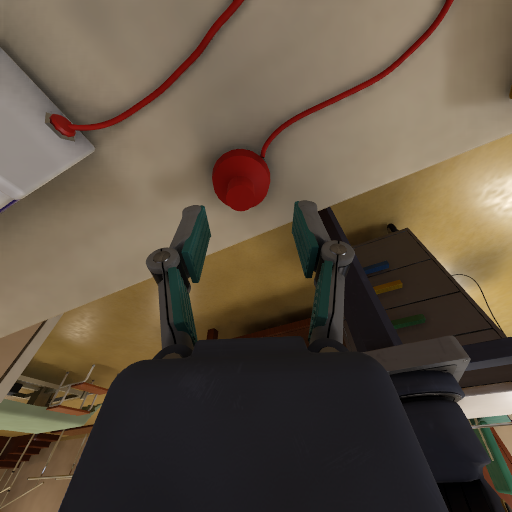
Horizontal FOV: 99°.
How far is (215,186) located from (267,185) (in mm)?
48

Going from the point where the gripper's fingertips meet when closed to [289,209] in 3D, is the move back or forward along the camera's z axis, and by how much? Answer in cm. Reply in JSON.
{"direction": "forward", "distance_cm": 10.2}

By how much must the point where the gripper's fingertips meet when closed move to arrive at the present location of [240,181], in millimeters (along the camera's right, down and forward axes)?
(-9, -45, 42)

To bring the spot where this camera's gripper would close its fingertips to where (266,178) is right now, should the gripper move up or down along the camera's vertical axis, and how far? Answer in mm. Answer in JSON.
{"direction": "up", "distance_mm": 53}

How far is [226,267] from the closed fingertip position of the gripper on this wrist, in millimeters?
1453

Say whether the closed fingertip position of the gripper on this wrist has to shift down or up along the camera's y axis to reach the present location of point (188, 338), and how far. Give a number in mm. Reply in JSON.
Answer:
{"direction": "down", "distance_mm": 48}

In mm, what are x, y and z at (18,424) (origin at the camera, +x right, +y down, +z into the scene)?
(-2959, 2099, 2691)

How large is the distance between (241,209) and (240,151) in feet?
0.163

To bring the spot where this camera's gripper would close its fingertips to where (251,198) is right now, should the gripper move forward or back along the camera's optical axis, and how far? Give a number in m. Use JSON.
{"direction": "forward", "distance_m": 0.045}

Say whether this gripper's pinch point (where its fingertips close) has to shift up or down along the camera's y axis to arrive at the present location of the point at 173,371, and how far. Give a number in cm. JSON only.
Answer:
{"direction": "down", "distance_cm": 4.5}

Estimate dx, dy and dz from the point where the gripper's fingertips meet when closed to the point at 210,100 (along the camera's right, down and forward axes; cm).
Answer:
(-3.2, -10.5, 3.3)

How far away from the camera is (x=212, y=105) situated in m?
0.170

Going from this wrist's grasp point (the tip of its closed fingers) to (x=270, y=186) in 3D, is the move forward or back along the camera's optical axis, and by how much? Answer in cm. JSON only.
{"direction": "forward", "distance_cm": 8.3}

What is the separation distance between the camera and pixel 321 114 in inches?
6.95

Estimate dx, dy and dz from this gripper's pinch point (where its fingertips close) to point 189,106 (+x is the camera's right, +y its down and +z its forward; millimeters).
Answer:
(-49, -101, 35)

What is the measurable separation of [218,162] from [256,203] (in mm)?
50

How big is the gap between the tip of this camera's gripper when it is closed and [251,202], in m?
0.056

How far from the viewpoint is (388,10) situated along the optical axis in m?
0.138

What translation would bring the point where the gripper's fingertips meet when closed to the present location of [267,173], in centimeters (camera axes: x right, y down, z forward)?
(1.4, -5.8, 5.9)

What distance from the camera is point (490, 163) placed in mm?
1096
